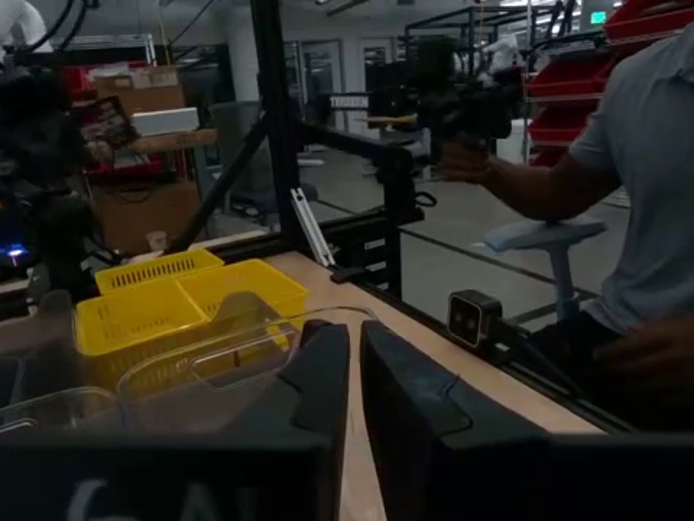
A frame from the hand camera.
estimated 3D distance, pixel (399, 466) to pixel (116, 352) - 413 mm
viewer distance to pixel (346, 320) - 569 mm
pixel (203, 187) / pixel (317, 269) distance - 1956 mm
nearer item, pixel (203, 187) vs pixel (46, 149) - Pixel (46, 149)
